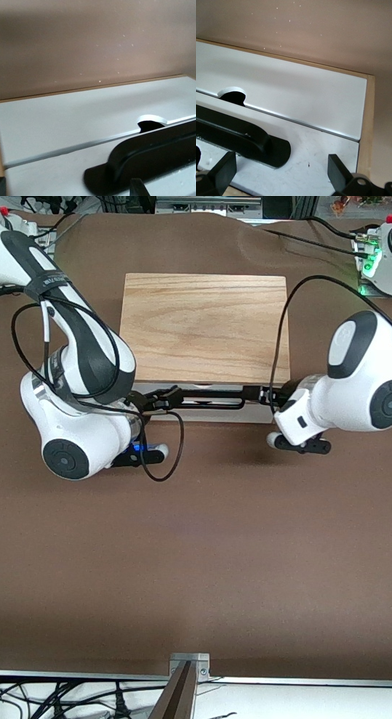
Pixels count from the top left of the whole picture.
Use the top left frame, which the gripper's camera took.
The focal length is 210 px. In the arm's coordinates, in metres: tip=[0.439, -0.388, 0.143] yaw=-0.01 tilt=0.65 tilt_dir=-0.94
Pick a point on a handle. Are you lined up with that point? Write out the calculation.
Handle: at (172, 149)
Going straight down, the gripper lands at: (31, 103)
Offset right in the image ~ 0.100 m
Offset up in the image ~ -0.002 m
Image right, in the arm's axes = (cos(yaw), sin(yaw)) = (cos(-0.01), sin(-0.01)) = (1.000, -0.010)
Image up, in the arm's axes = (-sin(yaw), cos(yaw)) = (0.010, 1.000)
Move = offset right * image right + offset up * image up = 0.100 * (1.000, -0.010) + (-0.002) * (0.010, 1.000) = (0.100, -0.003) m
Goal = tip + move = (0.439, -0.388) + (0.100, -0.003) = (0.539, -0.391) m
Length of the move = sqrt(0.100**2 + (-0.003)**2) = 0.100 m
Lined up (within 0.02 m)? 0.100 >= 0.02, so no
